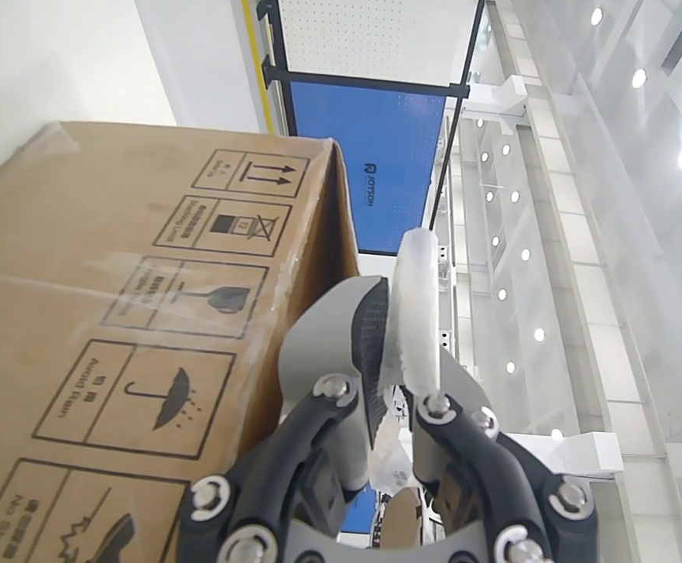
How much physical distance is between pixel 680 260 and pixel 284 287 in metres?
9.874

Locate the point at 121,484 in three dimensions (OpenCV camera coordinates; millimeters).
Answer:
(-57, 52, 95)

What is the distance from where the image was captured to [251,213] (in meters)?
0.162

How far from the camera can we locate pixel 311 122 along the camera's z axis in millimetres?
2444

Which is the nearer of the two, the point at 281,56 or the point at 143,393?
the point at 143,393

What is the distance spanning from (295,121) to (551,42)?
12386 mm

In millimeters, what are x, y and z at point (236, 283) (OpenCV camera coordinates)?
(-37, 1, 137)

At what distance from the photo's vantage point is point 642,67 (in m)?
7.737

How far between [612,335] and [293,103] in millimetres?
8455

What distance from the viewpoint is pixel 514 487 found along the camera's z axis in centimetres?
6.2

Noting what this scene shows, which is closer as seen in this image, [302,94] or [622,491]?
[302,94]

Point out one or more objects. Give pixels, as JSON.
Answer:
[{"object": "tape", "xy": [414, 303]}]

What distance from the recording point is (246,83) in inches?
77.65

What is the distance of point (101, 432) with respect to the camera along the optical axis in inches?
4.10

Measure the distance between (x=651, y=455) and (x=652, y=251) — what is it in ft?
14.883

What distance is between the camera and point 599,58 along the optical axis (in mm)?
8955

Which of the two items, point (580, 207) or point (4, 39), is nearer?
point (4, 39)

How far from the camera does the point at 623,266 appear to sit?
8057 mm
